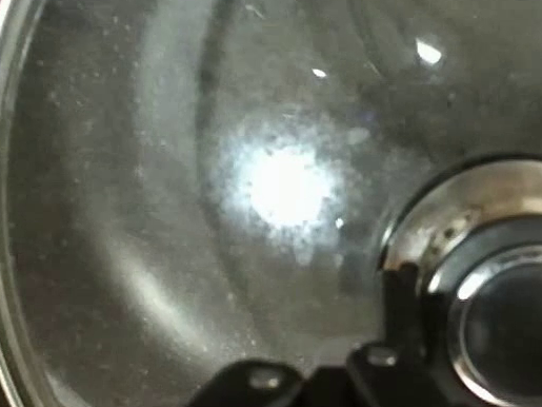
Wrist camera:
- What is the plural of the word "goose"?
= Geese
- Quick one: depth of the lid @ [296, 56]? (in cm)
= 25.1
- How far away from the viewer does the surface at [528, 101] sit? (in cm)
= 24.0
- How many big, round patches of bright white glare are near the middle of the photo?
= There is one big round patch of glare.
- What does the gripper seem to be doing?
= Grasping a pot lid by its knob
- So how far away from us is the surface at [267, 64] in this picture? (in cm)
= 25.2
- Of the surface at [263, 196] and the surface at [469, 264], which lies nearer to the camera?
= surface at [469, 264]
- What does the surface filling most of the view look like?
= Shiny, see-through glass
